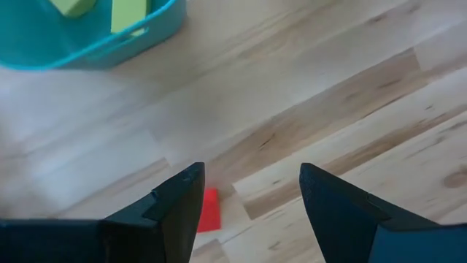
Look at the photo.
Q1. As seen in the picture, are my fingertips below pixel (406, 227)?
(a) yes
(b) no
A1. b

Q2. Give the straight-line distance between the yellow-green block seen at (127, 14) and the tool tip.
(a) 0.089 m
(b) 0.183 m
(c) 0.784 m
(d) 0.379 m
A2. b

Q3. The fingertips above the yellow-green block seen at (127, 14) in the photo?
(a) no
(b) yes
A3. a

